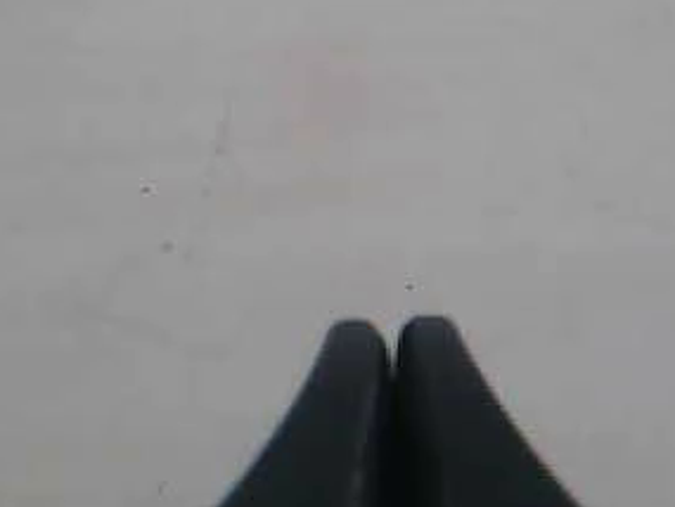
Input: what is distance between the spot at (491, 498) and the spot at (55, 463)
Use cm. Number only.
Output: 27.1
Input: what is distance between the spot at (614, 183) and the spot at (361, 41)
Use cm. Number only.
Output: 13.7
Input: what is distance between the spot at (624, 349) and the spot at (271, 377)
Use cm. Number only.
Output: 10.1
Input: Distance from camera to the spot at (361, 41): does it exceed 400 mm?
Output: yes
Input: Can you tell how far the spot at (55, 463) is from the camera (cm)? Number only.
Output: 33.9
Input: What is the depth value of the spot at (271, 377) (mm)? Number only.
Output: 347
